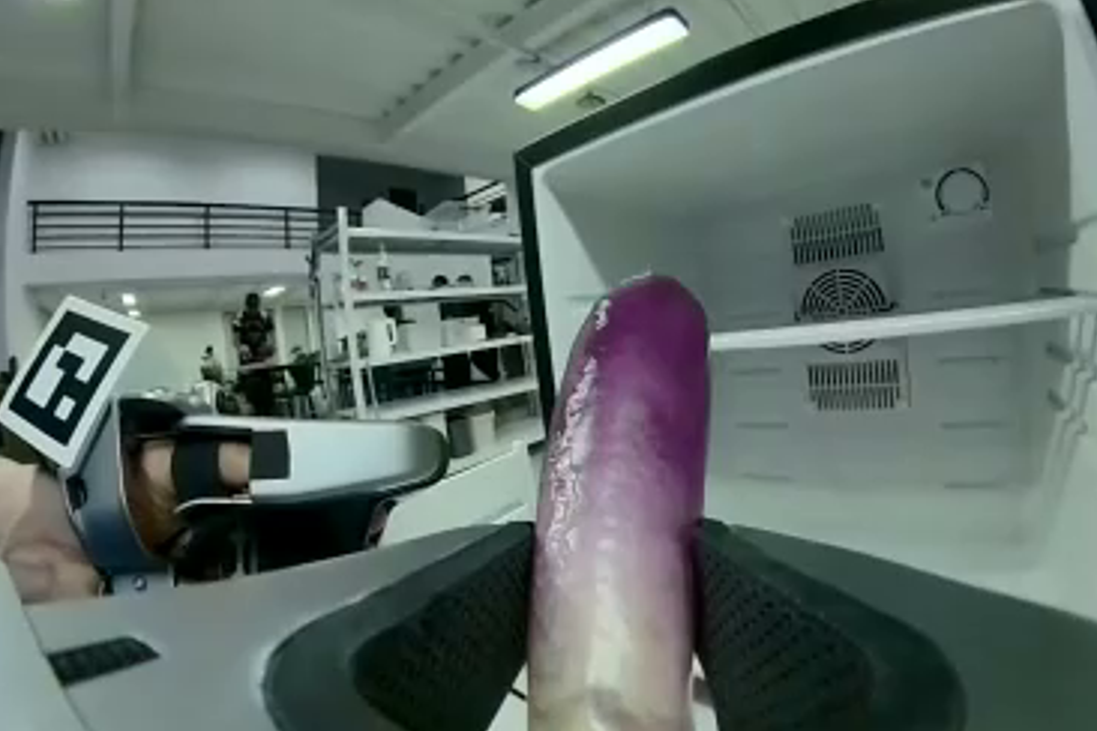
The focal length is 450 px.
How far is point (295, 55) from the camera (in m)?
2.187
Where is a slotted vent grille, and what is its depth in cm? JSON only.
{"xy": [837, 235], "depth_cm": 41.1}
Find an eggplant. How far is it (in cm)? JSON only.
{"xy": [624, 468], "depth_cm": 9.8}
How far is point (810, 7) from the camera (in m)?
2.454
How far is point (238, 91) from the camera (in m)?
2.325
